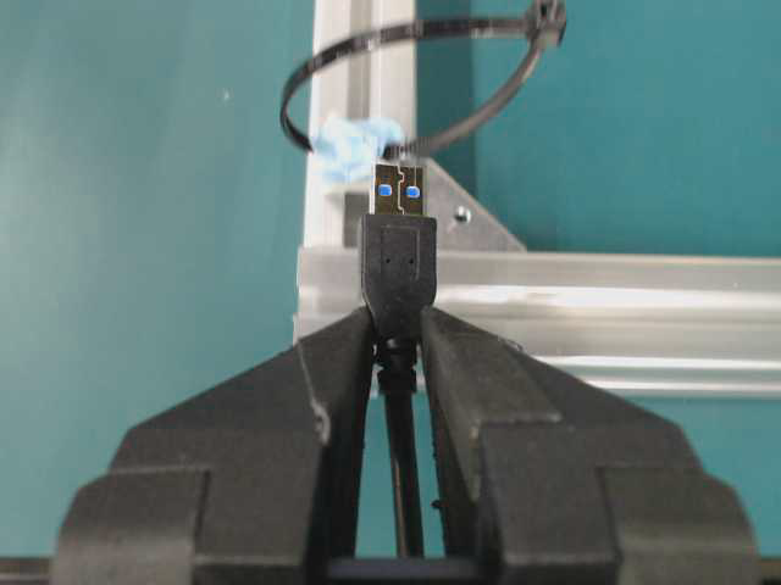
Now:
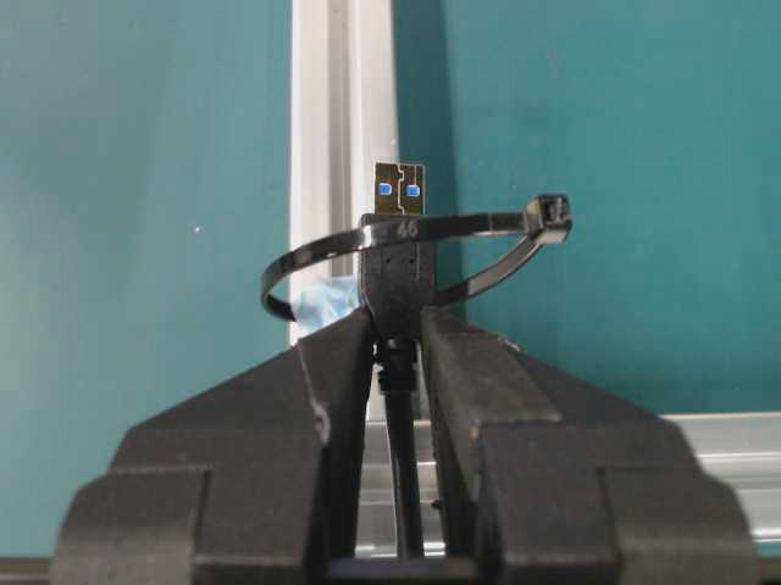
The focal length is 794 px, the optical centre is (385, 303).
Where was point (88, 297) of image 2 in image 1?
[125, 155]
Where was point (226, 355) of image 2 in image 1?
[250, 209]
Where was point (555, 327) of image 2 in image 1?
[560, 197]
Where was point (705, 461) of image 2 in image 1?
[694, 301]
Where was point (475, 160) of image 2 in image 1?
[491, 47]
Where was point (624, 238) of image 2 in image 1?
[630, 121]
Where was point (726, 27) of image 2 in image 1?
out of view
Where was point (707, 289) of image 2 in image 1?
[708, 169]
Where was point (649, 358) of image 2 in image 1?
[649, 228]
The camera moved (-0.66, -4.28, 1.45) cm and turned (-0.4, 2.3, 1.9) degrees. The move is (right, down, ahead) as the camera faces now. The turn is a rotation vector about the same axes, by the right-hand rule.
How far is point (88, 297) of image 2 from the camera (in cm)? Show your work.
Match in image 1: (125, 155)
Lens distortion: small
Without the rotation = (125, 155) rotated by (0.4, -2.3, -1.9) degrees = (84, 156)
Parallax in y = 156 - 297 = -141 px
Pixels from centre = 156 - 303 = -147 px
Depth = (focal length * move down - pixels from centre * move ahead) / parallax = (794 * (-4.28) - (-147) * 1.45) / (-141) = (-3398.32 - (-213.15)) / (-141) = -3185.17 / (-141) = 22.6 cm
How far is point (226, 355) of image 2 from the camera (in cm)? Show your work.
Match in image 1: (250, 209)
Lens distortion: small
Without the rotation = (250, 209) rotated by (0.4, -2.3, -1.9) degrees = (214, 208)
Parallax in y = 208 - 355 = -147 px
Pixels from centre = 208 - 303 = -95 px
Depth = (focal length * move down - pixels from centre * move ahead) / parallax = (794 * (-4.28) - (-95) * 1.45) / (-147) = (-3398.32 - (-137.75)) / (-147) = -3260.57 / (-147) = 22.2 cm
